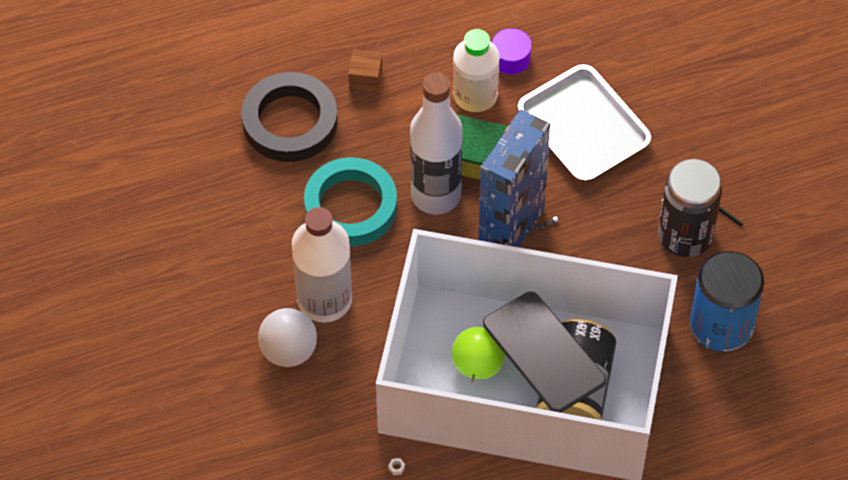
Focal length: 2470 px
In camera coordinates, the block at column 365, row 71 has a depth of 2.99 metres.
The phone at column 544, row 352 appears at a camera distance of 2.74 metres.
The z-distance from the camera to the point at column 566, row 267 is 2.77 metres.
